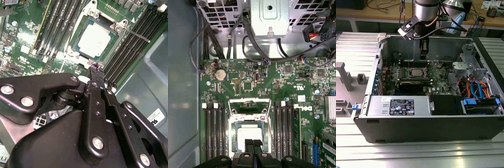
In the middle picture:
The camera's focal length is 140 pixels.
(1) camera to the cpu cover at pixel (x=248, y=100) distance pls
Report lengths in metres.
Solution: I'd estimate 0.252 metres.
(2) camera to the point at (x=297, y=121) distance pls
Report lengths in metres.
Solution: I'd estimate 0.229 metres.
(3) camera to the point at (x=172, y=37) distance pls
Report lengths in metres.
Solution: I'd estimate 0.160 metres.
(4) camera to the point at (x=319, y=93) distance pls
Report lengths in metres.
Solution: I'd estimate 0.257 metres.
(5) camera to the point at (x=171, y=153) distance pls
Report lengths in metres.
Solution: I'd estimate 0.154 metres.
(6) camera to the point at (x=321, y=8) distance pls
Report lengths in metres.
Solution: I'd estimate 0.217 metres.
